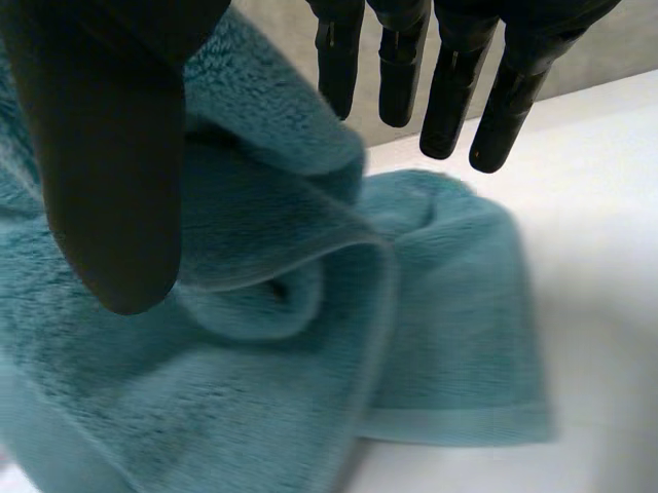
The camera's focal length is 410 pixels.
[request] What's the range from the camera to the spot at (276, 21), in centimeters? Leave out the unit.
[reply] 75.6
[request] What's the range from the camera to the spot at (567, 53), in centimeters? Leave out the unit.
[reply] 53.0
[request] What's the range from the camera to the spot at (594, 61), in centimeters? Leave out the unit.
[reply] 51.7
[request] What's the range from the camera to the spot at (417, 129), in centimeters? Leave out the unit.
[reply] 70.2
[request] What's the range from the camera to the spot at (546, 95), in centimeters? Leave out the unit.
[reply] 56.7
[request] What's the range from the camera to the spot at (373, 62), in centimeters? Leave out the unit.
[reply] 68.7
[request] distance camera the spot at (586, 44)
Give it in centimeters. Leave out the unit.
[reply] 51.3
